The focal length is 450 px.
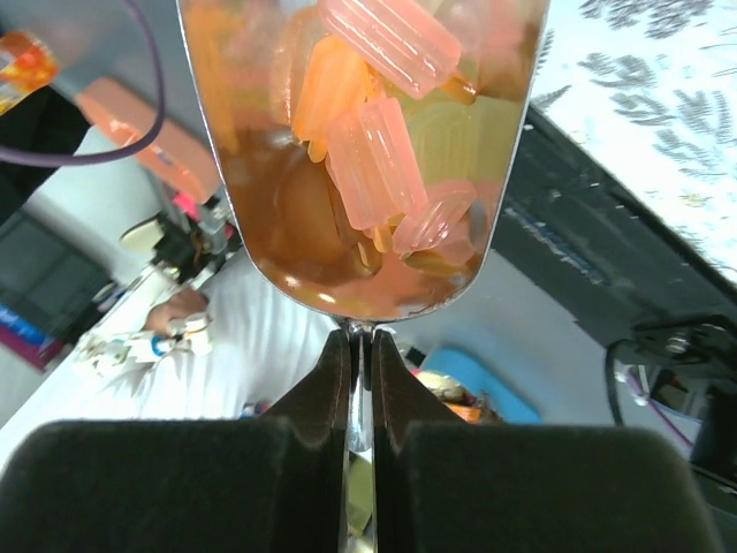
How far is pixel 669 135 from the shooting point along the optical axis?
0.206 m

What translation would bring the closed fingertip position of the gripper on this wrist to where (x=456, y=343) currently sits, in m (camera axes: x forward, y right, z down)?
(0.460, 0.119, 0.065)

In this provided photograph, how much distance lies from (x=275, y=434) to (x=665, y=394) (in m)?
0.452

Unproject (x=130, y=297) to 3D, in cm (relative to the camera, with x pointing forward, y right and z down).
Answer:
(98.7, -52.3, 3.6)

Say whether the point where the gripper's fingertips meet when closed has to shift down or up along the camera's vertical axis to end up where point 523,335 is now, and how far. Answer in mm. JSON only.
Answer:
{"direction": "down", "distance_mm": 37}

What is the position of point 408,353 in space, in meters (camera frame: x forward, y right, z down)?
(0.746, 0.065, 0.118)

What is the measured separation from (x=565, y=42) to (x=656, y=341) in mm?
242

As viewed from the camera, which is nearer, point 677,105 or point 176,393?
point 677,105

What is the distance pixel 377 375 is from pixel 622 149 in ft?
0.647

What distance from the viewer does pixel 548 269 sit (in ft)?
1.131

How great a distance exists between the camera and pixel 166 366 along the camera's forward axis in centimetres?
90.1

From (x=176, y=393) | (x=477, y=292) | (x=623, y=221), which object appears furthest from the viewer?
(x=176, y=393)

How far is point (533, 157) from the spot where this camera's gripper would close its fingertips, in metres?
0.179

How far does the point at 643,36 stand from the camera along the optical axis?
0.180m

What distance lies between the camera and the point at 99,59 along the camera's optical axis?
52.5cm

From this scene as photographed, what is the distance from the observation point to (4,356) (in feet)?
6.629

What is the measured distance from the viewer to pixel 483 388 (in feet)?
1.951

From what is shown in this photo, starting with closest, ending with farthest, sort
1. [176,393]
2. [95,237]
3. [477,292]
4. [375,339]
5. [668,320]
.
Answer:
[375,339], [668,320], [477,292], [176,393], [95,237]

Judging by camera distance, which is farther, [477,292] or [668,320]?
[477,292]

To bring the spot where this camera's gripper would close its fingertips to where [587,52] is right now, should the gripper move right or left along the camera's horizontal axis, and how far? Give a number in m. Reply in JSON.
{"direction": "right", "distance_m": 0.098}

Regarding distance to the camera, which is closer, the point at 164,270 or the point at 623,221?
the point at 623,221

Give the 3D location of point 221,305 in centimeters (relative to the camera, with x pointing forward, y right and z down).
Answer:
(97.1, -31.6, 5.2)

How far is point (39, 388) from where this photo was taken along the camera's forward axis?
1951 millimetres

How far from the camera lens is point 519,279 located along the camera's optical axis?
0.383m

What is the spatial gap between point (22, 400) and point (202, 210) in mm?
1977

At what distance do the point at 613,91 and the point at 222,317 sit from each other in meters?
0.878

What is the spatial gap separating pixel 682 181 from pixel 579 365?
0.270 meters
